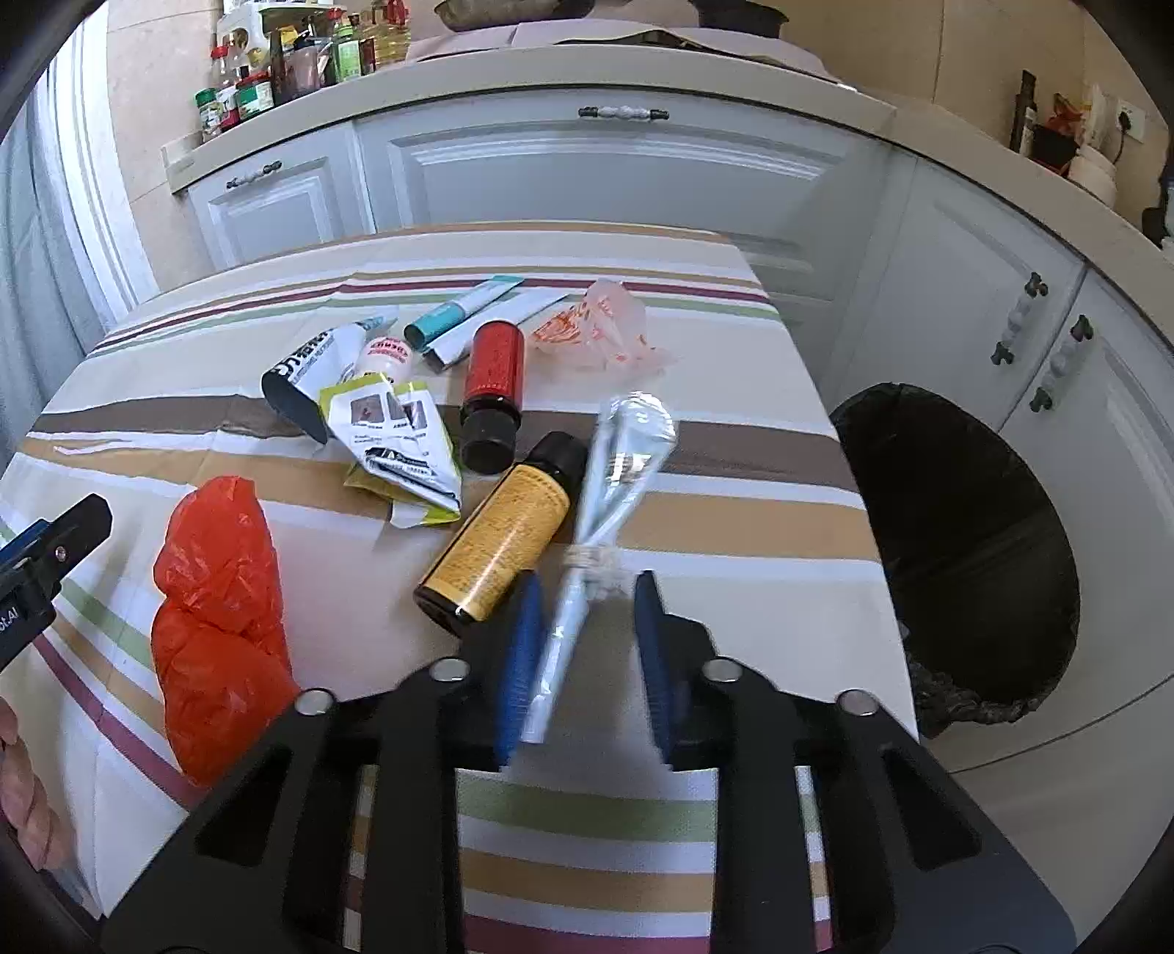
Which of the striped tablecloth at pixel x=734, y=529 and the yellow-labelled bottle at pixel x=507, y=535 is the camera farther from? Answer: the striped tablecloth
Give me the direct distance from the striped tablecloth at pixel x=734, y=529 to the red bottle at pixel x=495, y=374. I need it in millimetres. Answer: about 103mm
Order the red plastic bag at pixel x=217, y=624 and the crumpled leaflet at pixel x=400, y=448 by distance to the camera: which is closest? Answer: the red plastic bag
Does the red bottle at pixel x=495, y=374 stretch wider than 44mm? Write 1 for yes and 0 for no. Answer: 0
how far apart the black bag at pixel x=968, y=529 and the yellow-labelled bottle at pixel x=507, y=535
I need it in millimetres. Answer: about 430mm
